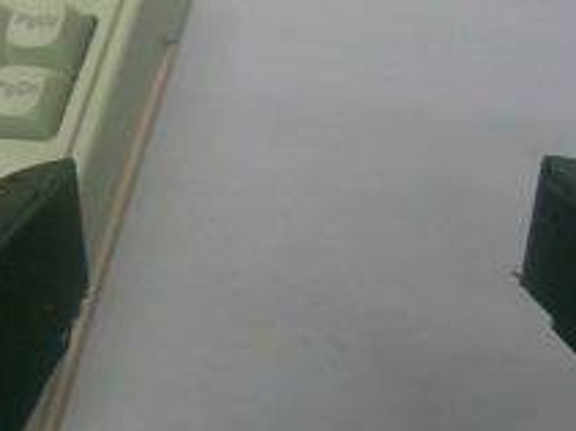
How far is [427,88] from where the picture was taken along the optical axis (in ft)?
0.56

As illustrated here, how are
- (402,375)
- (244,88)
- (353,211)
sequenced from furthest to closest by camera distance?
(244,88) > (353,211) > (402,375)

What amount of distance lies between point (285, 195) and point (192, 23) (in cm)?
7.3

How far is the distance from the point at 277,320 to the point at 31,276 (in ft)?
0.23

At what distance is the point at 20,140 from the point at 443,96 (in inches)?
4.45

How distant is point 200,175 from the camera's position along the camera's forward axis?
161 mm

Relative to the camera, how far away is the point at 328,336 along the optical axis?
13.7 cm

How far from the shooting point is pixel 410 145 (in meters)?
0.16

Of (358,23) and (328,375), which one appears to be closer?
(328,375)

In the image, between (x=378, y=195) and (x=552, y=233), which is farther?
(x=378, y=195)

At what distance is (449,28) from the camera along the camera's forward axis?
182mm

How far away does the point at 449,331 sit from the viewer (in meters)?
0.14

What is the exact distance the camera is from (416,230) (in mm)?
149

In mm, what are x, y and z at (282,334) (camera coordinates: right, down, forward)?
(-1, 27, 138)

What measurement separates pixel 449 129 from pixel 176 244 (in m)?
0.08

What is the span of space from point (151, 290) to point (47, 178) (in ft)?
0.20

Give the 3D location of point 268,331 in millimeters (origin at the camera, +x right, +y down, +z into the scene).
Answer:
(-5, 27, 138)

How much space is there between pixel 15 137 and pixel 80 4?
4.3 centimetres

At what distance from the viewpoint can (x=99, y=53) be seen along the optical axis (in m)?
0.15

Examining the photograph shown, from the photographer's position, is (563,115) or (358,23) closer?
(563,115)

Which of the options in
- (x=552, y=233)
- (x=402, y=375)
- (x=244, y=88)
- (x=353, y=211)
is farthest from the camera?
(x=244, y=88)

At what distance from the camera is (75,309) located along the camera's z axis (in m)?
0.09

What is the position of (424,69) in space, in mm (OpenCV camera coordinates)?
(40, -43, 174)
